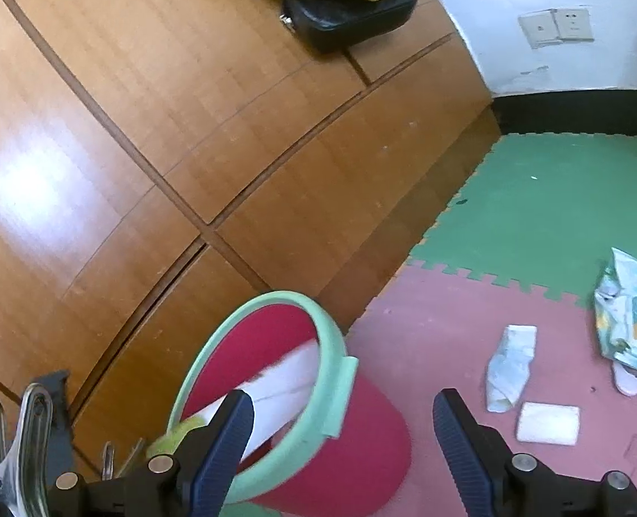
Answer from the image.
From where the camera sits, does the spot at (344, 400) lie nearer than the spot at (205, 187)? Yes.
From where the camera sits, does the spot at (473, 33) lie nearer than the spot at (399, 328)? No.
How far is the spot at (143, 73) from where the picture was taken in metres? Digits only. 0.397
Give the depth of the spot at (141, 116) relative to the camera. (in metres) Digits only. 0.408
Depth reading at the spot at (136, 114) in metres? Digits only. 0.405
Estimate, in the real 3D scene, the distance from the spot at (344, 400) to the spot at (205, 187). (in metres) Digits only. 0.356
